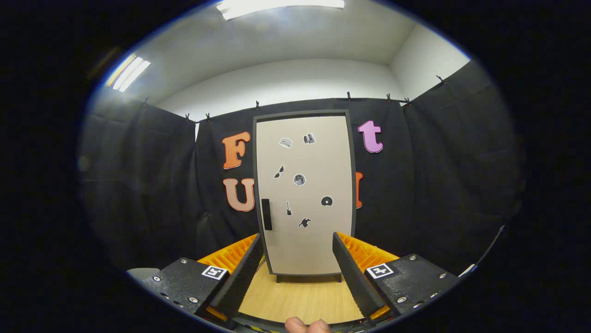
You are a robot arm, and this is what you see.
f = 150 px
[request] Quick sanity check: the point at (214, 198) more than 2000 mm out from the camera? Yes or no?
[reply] no
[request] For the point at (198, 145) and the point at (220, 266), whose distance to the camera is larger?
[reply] The point at (198, 145), it's more distant.
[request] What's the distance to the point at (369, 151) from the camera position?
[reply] Approximately 1040 mm.
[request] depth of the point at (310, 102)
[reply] Maybe 1112 mm.
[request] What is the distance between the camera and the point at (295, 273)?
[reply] It's about 544 mm away.
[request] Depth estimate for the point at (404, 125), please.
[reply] Around 995 mm.
